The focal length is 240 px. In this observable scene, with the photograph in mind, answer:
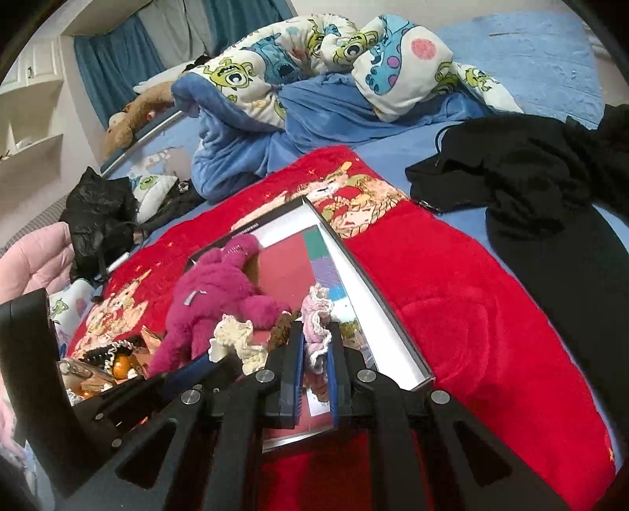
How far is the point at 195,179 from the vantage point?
77.3 cm

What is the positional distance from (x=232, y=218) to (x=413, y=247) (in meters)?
0.446

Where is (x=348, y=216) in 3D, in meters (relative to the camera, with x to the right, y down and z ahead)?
(0.049, -0.070, 0.329)

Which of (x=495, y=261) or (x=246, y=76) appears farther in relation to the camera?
(x=246, y=76)

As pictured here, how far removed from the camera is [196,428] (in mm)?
53

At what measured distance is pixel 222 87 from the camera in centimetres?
58.2

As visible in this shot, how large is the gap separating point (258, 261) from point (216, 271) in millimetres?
99

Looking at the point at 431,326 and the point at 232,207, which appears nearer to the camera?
the point at 431,326

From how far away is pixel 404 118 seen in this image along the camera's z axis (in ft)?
2.068

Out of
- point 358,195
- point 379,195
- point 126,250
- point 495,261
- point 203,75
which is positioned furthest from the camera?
point 126,250

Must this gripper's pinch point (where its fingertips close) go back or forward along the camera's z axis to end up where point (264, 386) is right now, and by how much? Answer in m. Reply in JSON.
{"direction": "back", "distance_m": 0.056}

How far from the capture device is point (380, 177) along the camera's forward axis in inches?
15.64

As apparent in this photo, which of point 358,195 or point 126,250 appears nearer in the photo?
point 358,195

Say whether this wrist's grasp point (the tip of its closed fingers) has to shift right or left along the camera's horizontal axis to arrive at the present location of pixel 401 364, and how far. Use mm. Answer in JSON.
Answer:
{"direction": "right", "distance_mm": 54}

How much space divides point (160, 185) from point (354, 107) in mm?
1056

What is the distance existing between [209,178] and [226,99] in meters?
0.279

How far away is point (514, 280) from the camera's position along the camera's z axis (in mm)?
142

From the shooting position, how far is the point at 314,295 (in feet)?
0.426

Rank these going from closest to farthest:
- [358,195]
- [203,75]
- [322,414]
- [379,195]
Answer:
[322,414] < [379,195] < [358,195] < [203,75]

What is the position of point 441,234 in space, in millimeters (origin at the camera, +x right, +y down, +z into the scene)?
(131, -34, 223)

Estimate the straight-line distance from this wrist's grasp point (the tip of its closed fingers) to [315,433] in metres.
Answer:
0.056

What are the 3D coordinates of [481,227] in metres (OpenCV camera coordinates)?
(0.192, -0.045, 0.225)

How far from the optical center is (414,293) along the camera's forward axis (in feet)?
0.613

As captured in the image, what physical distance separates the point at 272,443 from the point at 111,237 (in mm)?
1142

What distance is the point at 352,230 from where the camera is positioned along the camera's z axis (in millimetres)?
299

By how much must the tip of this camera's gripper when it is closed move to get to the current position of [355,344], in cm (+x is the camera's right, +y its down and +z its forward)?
(3.0, 2.1, 4.0)

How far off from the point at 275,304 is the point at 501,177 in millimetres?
279
